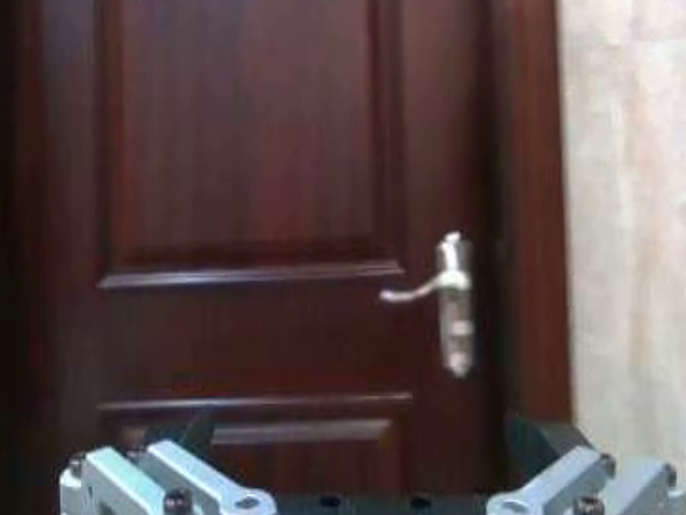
<question>Who is nearer to the camera, point (562, 136) or point (61, 278)? Tell me briefly.</question>
<answer>Point (562, 136) is closer.</answer>
<question>Point (470, 174) from point (108, 100), distance? Tell me briefly.</question>
<answer>About 51.0cm.</answer>
<question>At what distance from the camera does point (620, 183) appear? Tell me briefly.</question>
<answer>75.2cm.</answer>
<question>In this picture, how far from the camera is point (319, 191)? Tell me briefly.</question>
<answer>85.2cm or so.</answer>
<question>Please compute the straight-line distance between point (620, 183) and point (319, 191). Tell me briefly.</question>
<answer>Best guess: 38.3cm.</answer>
<question>Give me the depth of point (108, 100). Tell me briefly.</question>
<answer>Around 85.8cm.</answer>
